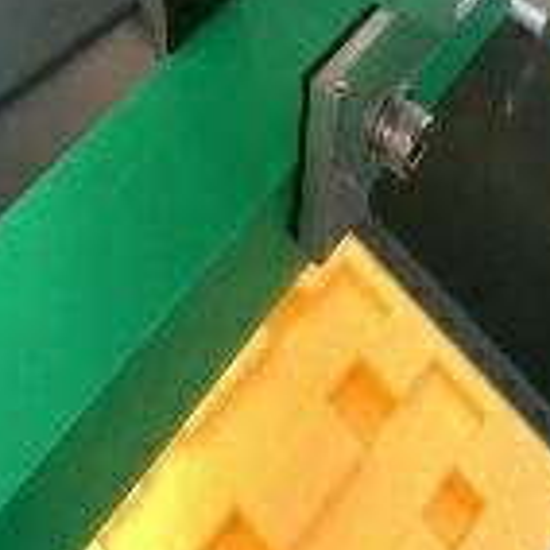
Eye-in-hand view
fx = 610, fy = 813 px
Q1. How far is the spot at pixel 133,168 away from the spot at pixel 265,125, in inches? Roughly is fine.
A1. 1 in

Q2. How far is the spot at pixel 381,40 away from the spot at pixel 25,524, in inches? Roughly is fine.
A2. 4 in

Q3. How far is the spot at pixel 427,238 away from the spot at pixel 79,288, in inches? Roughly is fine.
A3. 15 in

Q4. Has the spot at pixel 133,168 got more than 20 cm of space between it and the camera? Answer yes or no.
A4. No

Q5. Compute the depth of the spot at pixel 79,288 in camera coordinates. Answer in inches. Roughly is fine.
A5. 4 in

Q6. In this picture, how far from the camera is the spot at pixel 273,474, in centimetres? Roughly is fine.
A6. 34 cm

